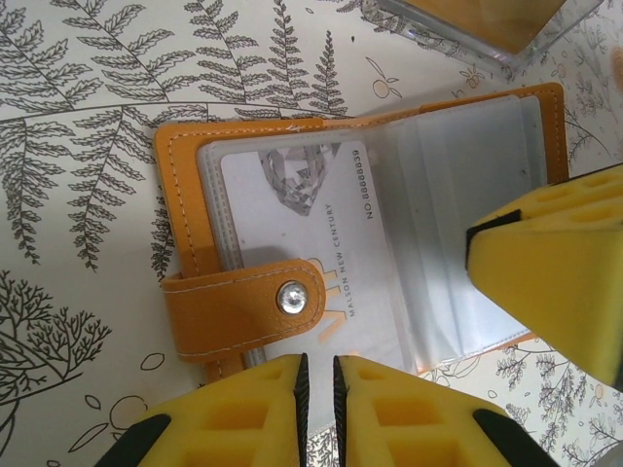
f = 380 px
[request] Lateral offset direction of the orange card holder @ <179, 195> relative to the TCP: left or right?
A: right
B: left
[reply] B
[request] sideways move needed to align with the pale card @ <291, 214>? In centimetres, please.
[reply] left 0.9 cm
[request] What is the forward (approach-axis) distance from the jaw tips to the pale card @ <291, 214>?
A: 1.0 cm
B: 4.0 cm
C: 2.0 cm
D: 8.1 cm
[reply] B
[request] How far ahead of the fingertips, along the approach axis, is the orange card holder @ <179, 195>? In centimetres, please.
[reply] 3.0 cm
